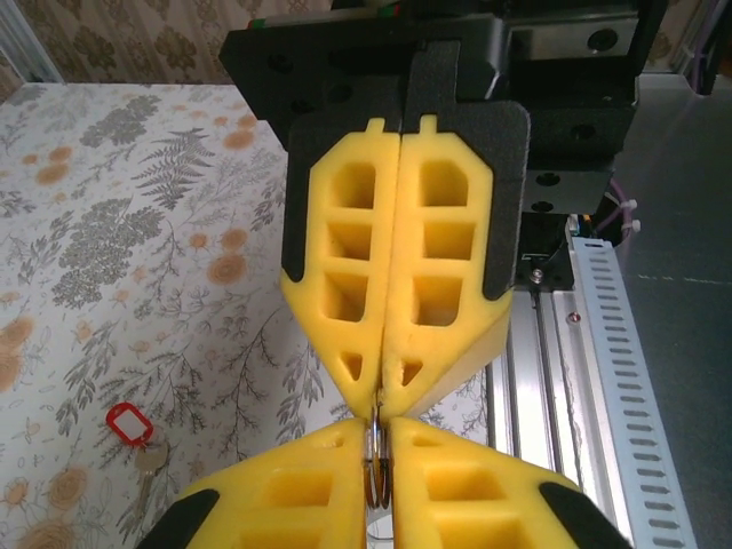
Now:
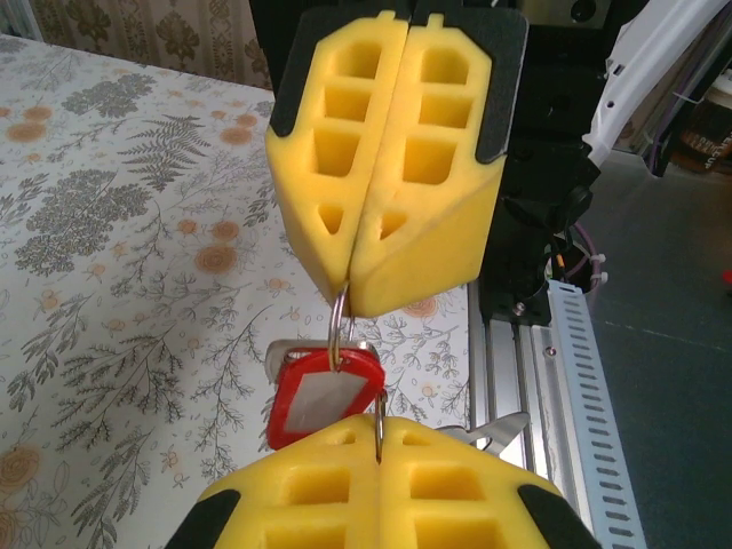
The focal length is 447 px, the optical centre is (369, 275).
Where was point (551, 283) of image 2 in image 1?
[576, 240]
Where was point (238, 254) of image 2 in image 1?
[247, 261]
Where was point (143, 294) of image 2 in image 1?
[163, 313]
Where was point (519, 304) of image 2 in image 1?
[536, 271]
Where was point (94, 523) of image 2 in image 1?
[135, 531]
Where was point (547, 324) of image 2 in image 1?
[570, 287]
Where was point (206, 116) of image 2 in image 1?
[209, 125]
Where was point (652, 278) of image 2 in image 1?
[696, 217]
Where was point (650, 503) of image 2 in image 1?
[694, 473]
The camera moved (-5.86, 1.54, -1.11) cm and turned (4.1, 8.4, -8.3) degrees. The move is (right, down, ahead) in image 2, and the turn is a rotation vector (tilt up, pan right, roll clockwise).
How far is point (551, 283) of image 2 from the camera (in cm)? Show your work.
Same point in image 1: (576, 240)
Lens distortion: small
Without the rotation = (576, 240) rotated by (-4.1, -8.4, 8.3) degrees = (501, 297)
Shift in x = 501 - 551 = -50 px
Pixels from centre = 501 - 369 = 132 px
Depth = (focal length · move right - pixels from centre · move ahead) / shift = (447 · (-5.86) - 132 · (-1.11)) / (-50) = (-2619.42 - (-146.52)) / (-50) = -2472.9 / (-50) = 49.5 cm
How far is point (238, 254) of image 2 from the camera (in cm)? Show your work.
Same point in image 1: (247, 261)
Lens distortion: small
Without the rotation = (247, 261) rotated by (-4.1, -8.4, 8.3) degrees = (175, 270)
Shift in x = 175 - 238 = -63 px
Pixels from centre = 175 - 369 = -194 px
Depth = (focal length · move right - pixels from centre · move ahead) / shift = (447 · (-5.86) - (-194) · (-1.11)) / (-63) = (-2619.42 - 215.34) / (-63) = -2834.76 / (-63) = 45.0 cm
